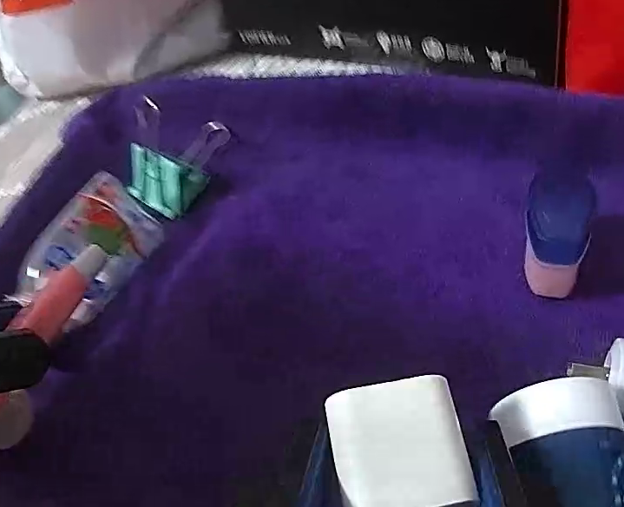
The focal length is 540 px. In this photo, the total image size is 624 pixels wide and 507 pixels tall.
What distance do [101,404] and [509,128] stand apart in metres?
0.193

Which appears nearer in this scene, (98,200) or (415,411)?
(415,411)

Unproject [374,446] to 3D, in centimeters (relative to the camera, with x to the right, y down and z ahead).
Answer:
(1.2, 3.8, 10.1)

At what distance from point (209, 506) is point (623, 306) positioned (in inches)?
5.97

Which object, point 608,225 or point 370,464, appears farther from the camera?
point 608,225

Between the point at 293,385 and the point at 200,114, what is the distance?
0.155 m

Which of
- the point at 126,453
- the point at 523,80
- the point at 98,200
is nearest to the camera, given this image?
the point at 126,453

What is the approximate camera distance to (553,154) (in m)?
0.194

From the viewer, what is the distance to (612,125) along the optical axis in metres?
0.177

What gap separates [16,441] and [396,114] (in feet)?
0.679

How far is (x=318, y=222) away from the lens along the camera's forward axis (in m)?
0.218

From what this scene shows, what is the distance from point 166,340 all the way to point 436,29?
194 mm

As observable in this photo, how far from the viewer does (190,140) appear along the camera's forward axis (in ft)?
0.881

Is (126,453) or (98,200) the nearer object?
(126,453)

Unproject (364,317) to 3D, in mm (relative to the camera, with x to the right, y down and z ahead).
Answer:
(18, 22, 183)

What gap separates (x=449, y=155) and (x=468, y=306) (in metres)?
0.072

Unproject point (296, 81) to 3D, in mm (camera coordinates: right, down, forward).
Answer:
(-9, -78, 236)

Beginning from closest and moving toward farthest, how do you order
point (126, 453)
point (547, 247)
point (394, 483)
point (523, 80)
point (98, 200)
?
1. point (394, 483)
2. point (547, 247)
3. point (126, 453)
4. point (98, 200)
5. point (523, 80)

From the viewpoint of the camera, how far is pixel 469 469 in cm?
9.8

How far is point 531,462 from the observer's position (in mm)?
109

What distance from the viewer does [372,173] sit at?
227 mm

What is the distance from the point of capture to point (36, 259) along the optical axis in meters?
0.202

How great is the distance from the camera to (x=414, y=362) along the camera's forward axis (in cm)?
16.7
